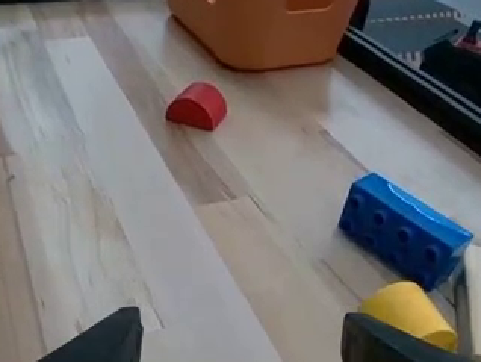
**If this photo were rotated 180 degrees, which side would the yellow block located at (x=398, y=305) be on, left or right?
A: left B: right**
A

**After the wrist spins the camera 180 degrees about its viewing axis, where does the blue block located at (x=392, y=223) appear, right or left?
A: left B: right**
A

